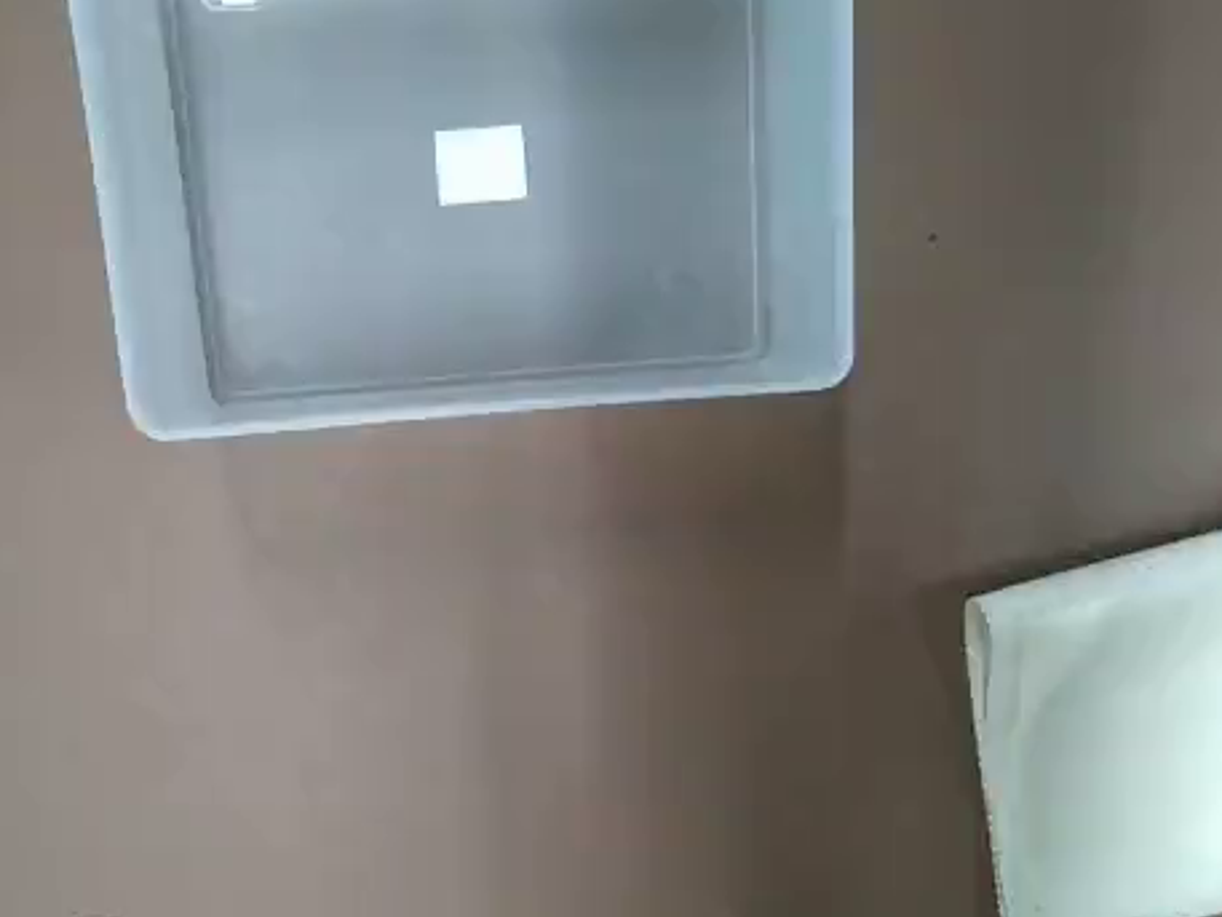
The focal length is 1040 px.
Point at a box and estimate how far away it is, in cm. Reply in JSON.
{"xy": [145, 271], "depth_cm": 48.5}
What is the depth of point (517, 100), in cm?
52.7
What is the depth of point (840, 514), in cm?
57.3
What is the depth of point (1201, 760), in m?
0.591
